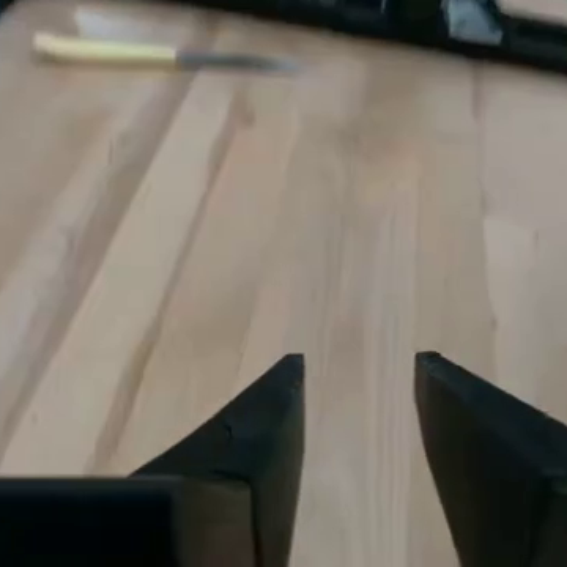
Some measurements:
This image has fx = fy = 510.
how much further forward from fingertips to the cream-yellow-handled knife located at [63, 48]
344 mm or so.
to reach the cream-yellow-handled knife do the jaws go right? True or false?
false
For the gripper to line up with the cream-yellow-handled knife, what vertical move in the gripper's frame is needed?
Move 92 mm up.
